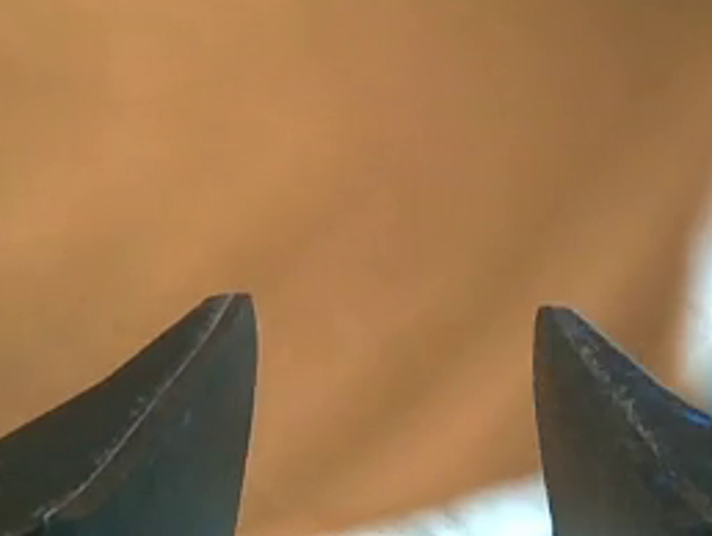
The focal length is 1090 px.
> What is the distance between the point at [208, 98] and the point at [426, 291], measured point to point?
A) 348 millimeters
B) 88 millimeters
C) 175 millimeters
B) 88 millimeters
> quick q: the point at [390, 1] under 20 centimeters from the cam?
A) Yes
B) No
B) No
